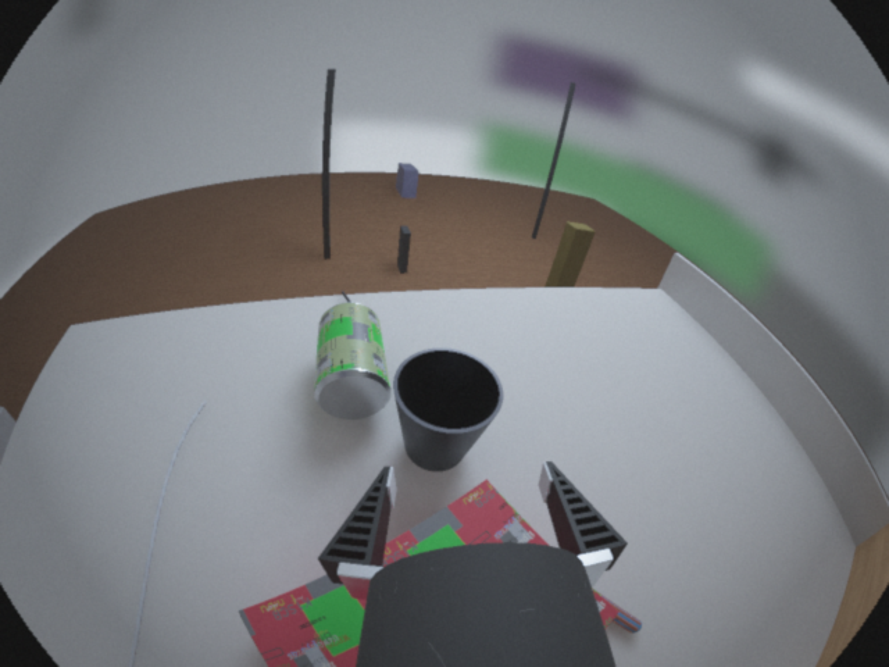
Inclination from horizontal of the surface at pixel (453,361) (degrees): 82
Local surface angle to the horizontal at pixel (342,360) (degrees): 11
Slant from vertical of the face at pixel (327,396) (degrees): 0
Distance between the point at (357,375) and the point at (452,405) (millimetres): 98
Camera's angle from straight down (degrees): 51
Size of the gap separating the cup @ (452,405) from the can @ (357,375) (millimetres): 20
